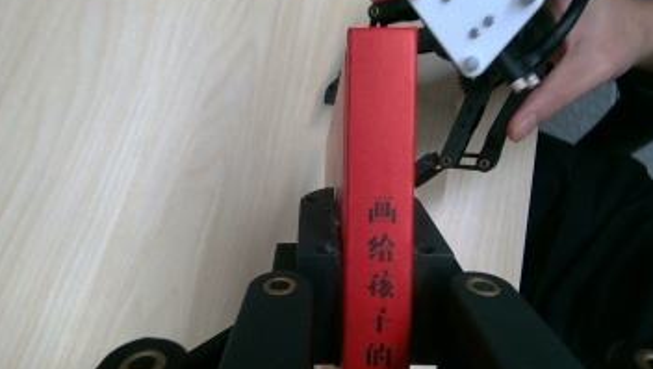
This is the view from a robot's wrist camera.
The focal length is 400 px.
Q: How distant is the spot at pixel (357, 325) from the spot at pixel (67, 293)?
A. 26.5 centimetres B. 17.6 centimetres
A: A.
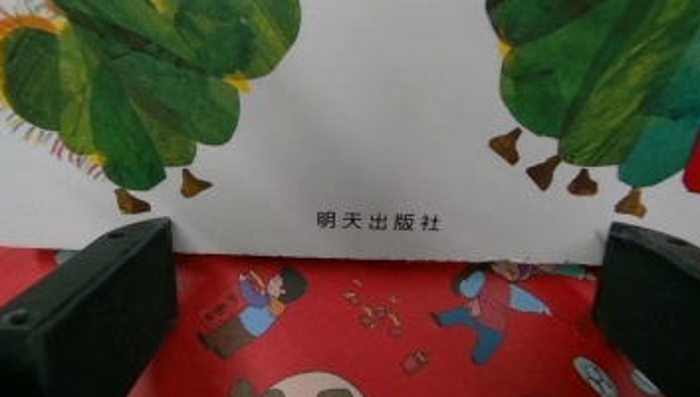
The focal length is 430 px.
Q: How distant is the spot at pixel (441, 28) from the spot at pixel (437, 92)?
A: 1.0 centimetres
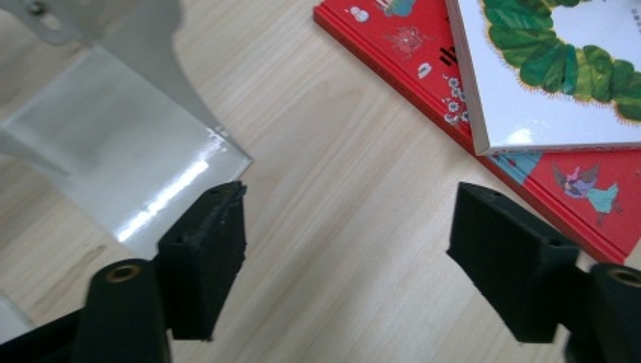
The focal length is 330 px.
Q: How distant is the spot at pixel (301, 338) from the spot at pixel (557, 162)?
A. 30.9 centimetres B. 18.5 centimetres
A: B.
